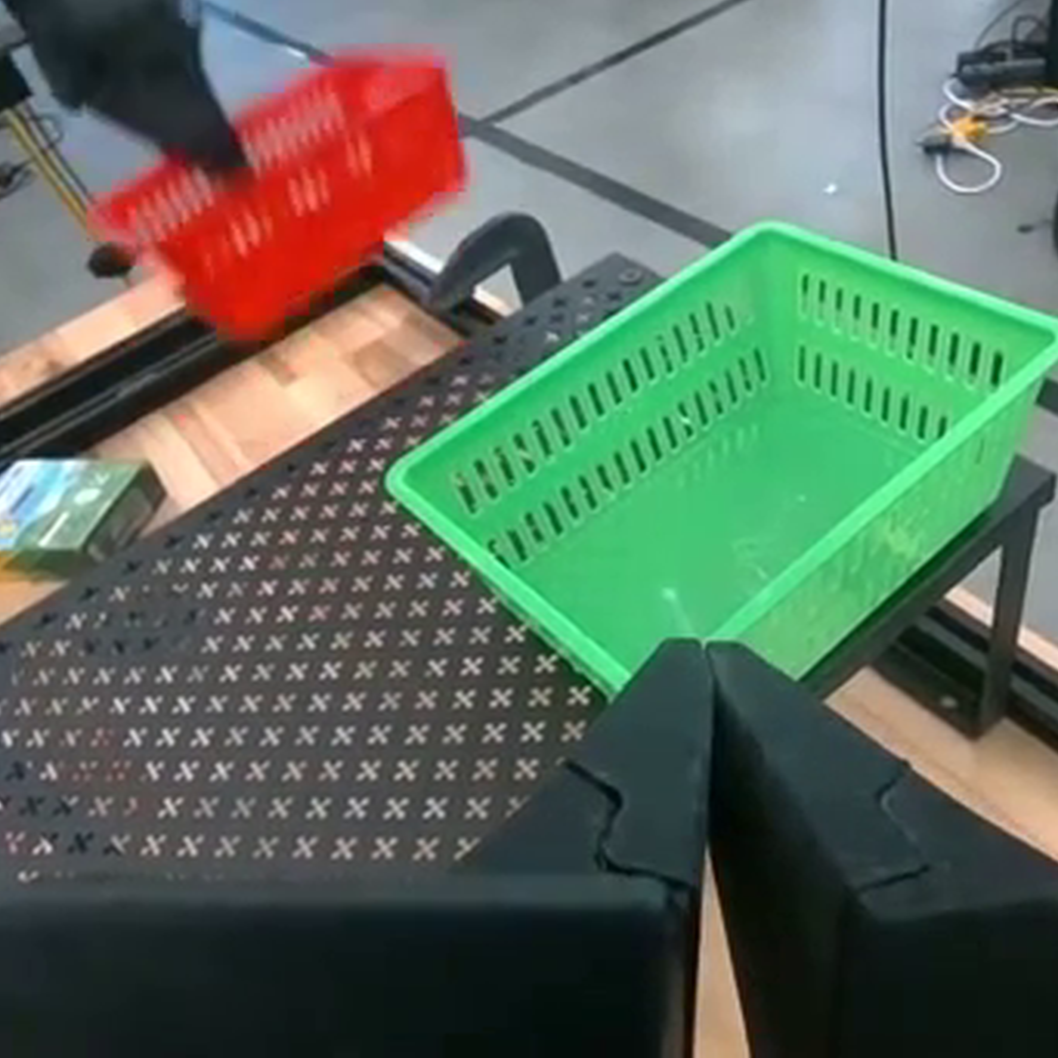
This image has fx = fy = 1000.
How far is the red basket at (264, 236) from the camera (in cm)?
48.2
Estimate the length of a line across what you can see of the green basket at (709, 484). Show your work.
Actual size: about 11.1 cm
Edges: (635, 306), (894, 589)
Apparent size = sqrt((894 - 635)^2 + (589 - 306)^2) = 384 px
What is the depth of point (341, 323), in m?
0.701
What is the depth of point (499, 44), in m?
3.451
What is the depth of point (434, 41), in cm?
359.7
